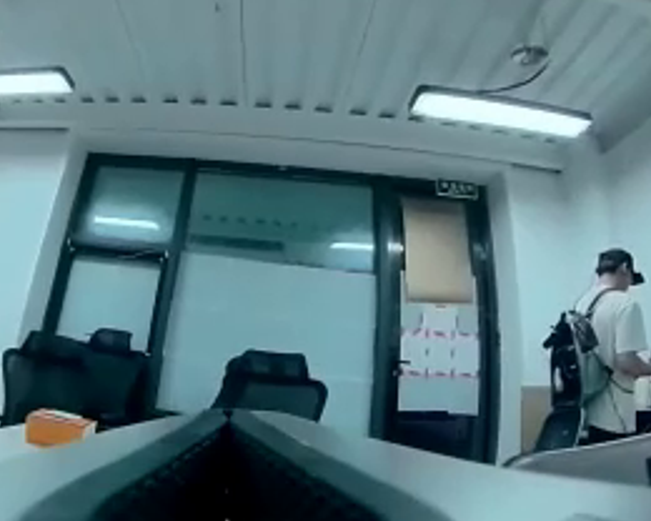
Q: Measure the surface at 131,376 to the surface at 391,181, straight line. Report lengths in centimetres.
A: around 247.5 centimetres
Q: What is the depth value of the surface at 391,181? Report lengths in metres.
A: around 3.139 metres
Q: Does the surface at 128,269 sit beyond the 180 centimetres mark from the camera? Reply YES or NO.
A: YES
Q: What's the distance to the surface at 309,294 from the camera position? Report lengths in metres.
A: around 2.787 metres
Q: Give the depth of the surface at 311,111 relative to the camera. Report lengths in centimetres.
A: around 272.4 centimetres
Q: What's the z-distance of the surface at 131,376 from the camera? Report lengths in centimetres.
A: around 217.4 centimetres
